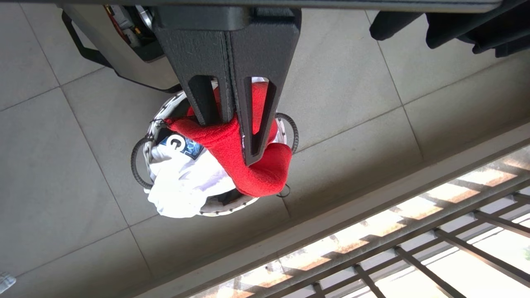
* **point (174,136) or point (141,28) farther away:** point (141,28)
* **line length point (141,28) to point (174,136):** 44.0 cm
